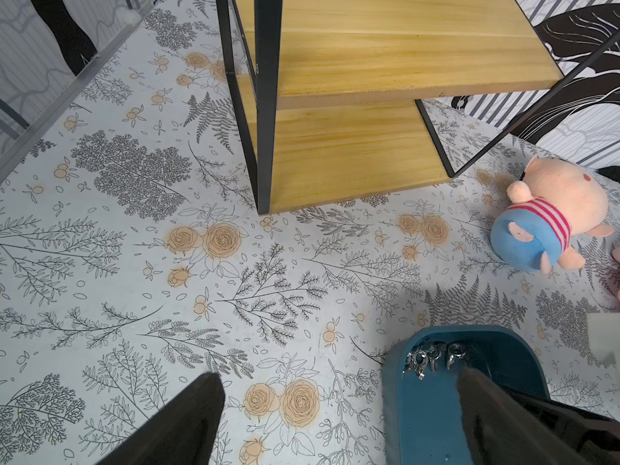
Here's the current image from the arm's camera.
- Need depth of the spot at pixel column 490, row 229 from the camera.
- Roughly 36.7 centimetres
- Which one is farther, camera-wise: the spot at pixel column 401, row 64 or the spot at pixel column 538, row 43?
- The spot at pixel column 538, row 43
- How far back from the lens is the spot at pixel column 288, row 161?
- Roughly 34.1 centimetres
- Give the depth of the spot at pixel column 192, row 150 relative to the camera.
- Roughly 33.2 centimetres
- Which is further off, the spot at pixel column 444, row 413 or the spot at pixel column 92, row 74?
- The spot at pixel column 92, row 74
